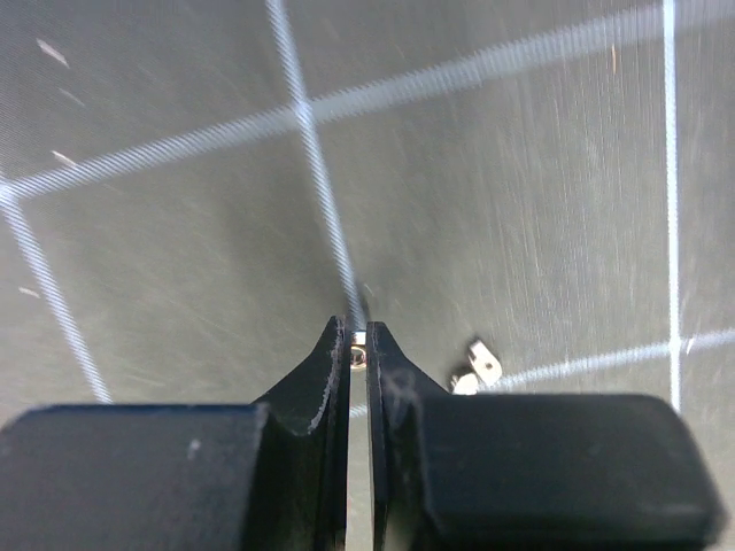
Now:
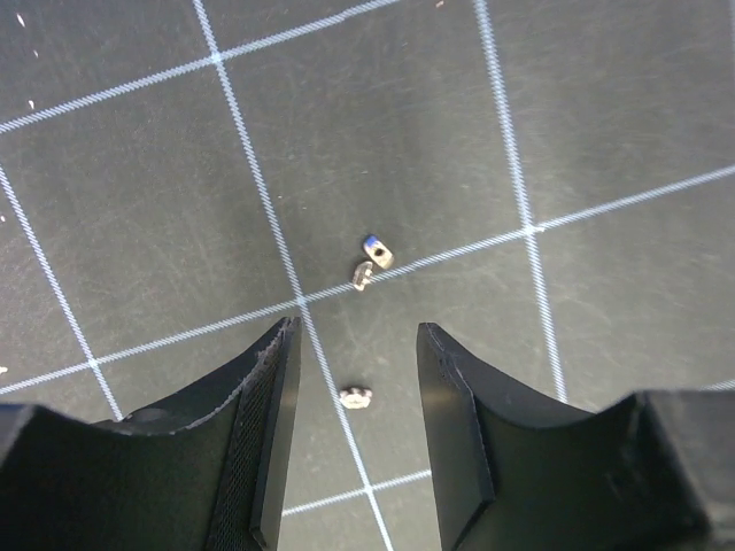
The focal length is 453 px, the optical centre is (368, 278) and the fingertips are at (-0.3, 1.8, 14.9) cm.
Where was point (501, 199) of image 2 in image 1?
[648, 305]
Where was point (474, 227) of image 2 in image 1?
[608, 334]
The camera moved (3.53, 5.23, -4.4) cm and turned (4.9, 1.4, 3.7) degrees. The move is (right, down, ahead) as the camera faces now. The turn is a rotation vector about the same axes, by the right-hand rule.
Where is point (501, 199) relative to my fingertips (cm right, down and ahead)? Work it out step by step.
Same point in image 1: (648, 305)
Lens distortion: small
Corrected for the turn = (648, 305) rotated by (-4.9, -1.4, -3.7) degrees = (637, 326)
Shift in x = 637 - 501 = 136 px
Pixels from centre = 637 - 368 = 269 px
Depth = (focal length * move right - pixels from centre * move ahead) / shift = (453 * 3.53 - 269 * (-4.4)) / 136 = (1599.09 - (-1183.6)) / 136 = 2782.69 / 136 = 20.5 cm
Right of the camera = (x - centre x) * depth / focal length = (501 - 368) * 20.5 / 453 = 6.0 cm
Down from the camera = (y - centre y) * depth / focal length = (199 - 278) * 20.5 / 453 = -3.6 cm
From the fingertips = (right, down, depth) - fingertips = (6.0, -3.6, 20.5) - (-0.3, 1.8, 14.9) = (6.3, -5.4, 5.6) cm
Would the fingertips close on that exact spot? no
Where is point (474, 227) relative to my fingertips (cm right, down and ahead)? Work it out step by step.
Same point in image 1: (608, 334)
Lens distortion: small
Corrected for the turn = (608, 334) rotated by (-4.9, -1.4, -3.7) degrees = (601, 357)
Shift in y = 357 - 227 = 130 px
Pixels from centre = 357 - 278 = 79 px
Depth = (focal length * move down - pixels from centre * move ahead) / shift = (453 * 5.23 - 79 * (-4.4)) / 130 = (2369.19 - (-347.6)) / 130 = 2716.79 / 130 = 20.9 cm
Right of the camera = (x - centre x) * depth / focal length = (474 - 368) * 20.9 / 453 = 4.9 cm
Down from the camera = (y - centre y) * depth / focal length = (227 - 278) * 20.9 / 453 = -2.4 cm
From the fingertips = (right, down, depth) - fingertips = (4.9, -2.4, 20.9) - (-0.3, 1.8, 14.9) = (5.2, -4.2, 6.0) cm
Would the fingertips close on that exact spot? no
